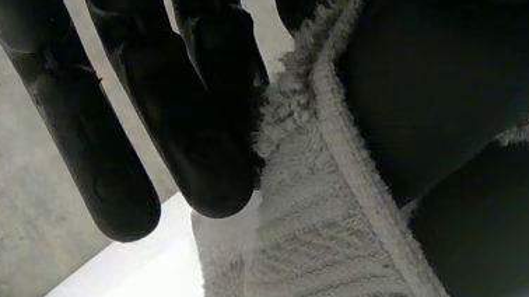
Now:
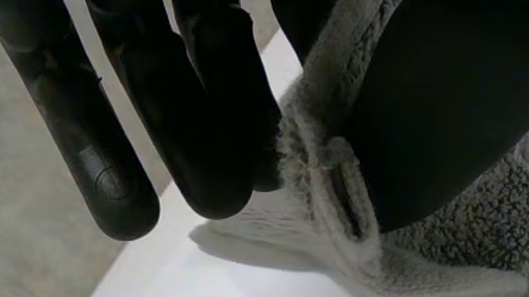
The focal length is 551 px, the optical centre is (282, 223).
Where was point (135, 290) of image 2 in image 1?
[128, 268]
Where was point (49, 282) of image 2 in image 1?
[61, 230]
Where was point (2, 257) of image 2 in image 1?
[24, 193]
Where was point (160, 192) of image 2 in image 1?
hidden
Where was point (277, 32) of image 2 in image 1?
hidden
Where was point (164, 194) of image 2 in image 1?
hidden
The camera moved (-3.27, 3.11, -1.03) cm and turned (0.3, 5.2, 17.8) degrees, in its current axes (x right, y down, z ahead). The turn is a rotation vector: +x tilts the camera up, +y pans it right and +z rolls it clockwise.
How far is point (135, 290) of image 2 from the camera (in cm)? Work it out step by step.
In image 1: (128, 268)
Lens distortion: small
With the camera's turn undone = (128, 268) rotated by (-0.3, -5.2, -17.8) degrees = (96, 326)
Disparity in x = 96 - 135 = -39 px
Pixels from centre = 96 - 282 = -186 px
Depth = (focal length * move right - pixels from centre * move ahead) / disparity = (551 * (-3.27) - (-186) * (-1.03)) / (-39) = (-1801.77 - 191.58) / (-39) = -1993.35 / (-39) = 51.1 cm
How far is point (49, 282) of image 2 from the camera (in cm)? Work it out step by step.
In image 1: (61, 230)
Lens distortion: small
With the camera's turn undone = (61, 230) rotated by (-0.3, -5.2, -17.8) degrees = (15, 311)
Disparity in x = 15 - 49 = -34 px
Pixels from centre = 15 - 282 = -267 px
Depth = (focal length * move right - pixels from centre * move ahead) / disparity = (551 * (-3.27) - (-267) * (-1.03)) / (-34) = (-1801.77 - 275.01) / (-34) = -2076.78 / (-34) = 61.1 cm
